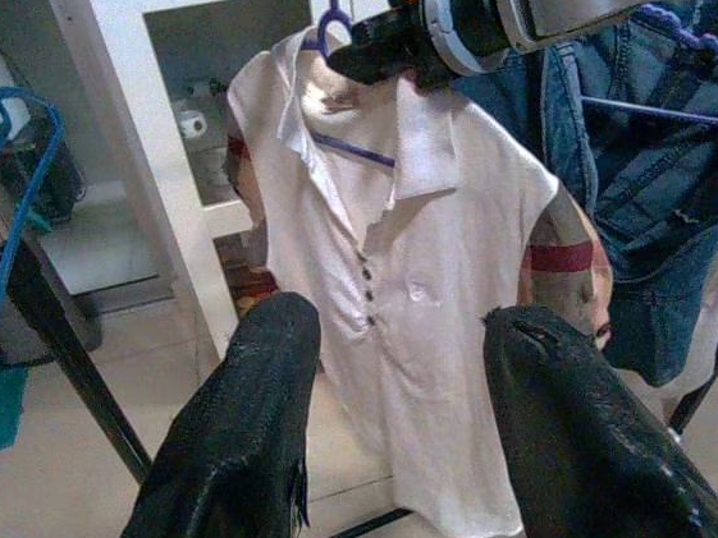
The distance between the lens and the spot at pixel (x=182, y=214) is 879 mm.
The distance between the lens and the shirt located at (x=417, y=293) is 432 mm.
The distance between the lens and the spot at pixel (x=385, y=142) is 403 mm.
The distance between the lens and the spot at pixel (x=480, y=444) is 511 mm.
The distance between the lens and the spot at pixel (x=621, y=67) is 446 mm.
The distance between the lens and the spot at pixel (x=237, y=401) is 67 mm.
